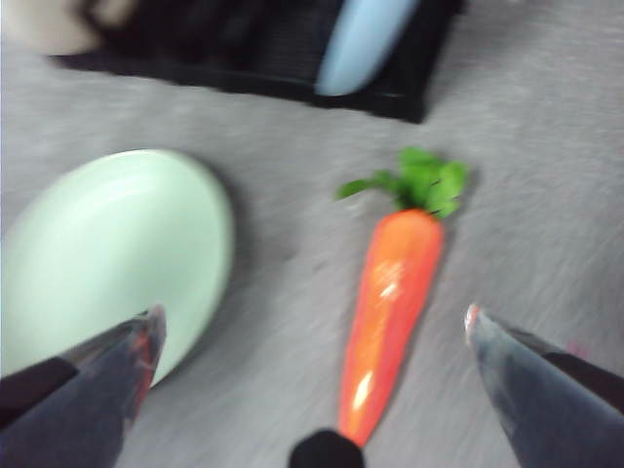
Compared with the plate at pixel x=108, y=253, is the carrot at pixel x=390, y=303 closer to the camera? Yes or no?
Yes

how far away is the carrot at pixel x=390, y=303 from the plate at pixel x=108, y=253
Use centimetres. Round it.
23

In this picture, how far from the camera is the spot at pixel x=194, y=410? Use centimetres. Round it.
29

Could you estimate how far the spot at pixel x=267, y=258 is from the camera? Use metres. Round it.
0.32

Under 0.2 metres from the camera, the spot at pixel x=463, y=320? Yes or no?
No

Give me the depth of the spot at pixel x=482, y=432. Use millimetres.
240

